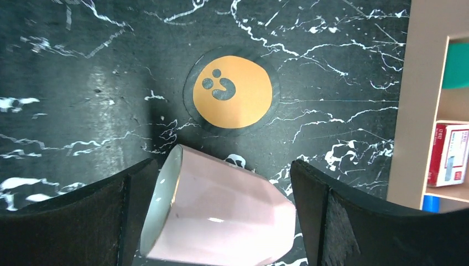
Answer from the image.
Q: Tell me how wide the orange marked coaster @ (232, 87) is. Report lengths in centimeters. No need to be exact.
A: Roughly 9 cm.
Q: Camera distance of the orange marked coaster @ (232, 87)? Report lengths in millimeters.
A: The camera is 220 mm from the orange marked coaster @ (232, 87).
